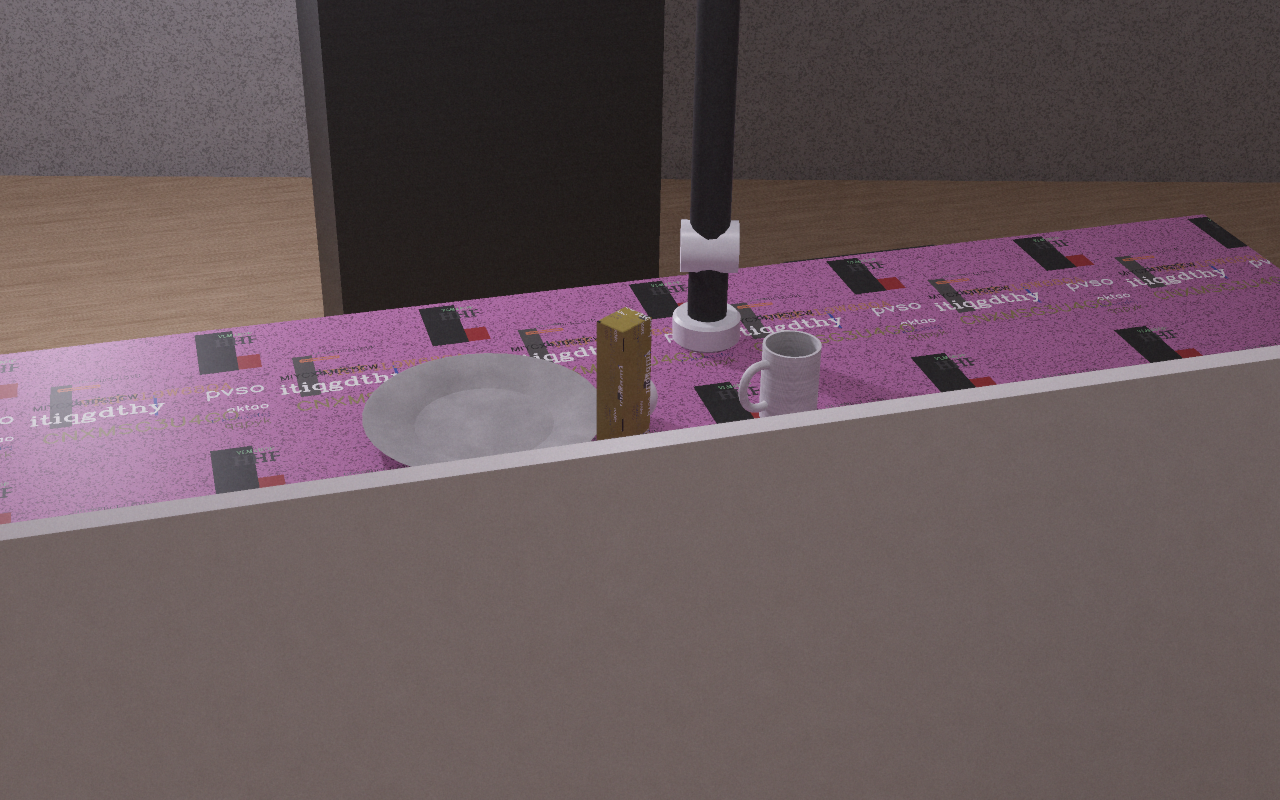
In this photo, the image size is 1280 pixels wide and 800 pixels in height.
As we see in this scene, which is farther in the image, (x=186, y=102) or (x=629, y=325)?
(x=186, y=102)

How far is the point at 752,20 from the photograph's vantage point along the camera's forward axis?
4.565 metres

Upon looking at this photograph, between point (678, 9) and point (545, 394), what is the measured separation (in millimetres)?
2819

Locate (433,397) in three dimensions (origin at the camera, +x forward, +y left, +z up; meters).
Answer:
(1.930, 0.236, 0.003)

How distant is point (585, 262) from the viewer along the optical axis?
3303 millimetres

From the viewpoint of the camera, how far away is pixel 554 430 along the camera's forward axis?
73.70 inches

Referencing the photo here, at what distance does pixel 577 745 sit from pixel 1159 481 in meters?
0.533

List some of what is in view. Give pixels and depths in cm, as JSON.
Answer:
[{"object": "plate", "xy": [479, 408], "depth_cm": 191.2}]

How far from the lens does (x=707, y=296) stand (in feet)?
6.616

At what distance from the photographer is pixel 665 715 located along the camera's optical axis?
1392mm

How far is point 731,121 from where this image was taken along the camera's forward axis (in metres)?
1.917

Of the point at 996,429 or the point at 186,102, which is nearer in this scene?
the point at 996,429

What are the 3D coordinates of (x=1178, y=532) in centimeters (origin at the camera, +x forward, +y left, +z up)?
(145.5, -46.3, -11.4)

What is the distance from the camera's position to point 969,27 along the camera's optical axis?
458.6cm

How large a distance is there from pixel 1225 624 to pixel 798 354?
576mm

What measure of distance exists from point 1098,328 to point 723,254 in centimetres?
49.8

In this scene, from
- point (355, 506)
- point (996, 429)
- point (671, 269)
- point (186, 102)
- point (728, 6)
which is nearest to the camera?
point (355, 506)

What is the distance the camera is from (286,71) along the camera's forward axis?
4612 millimetres
